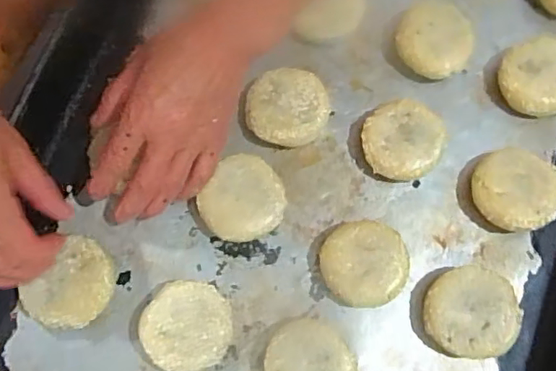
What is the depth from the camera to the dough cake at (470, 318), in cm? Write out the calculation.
Edges: (419, 311), (522, 311)
Actual size across the line of sight ≈ 6.9 cm
Apparent size = 522 - 419 = 103 px
Focal length ≈ 580 px
Depth = focal length * actual size / apparent size = 580 * 6.9 / 103 = 38.9 cm
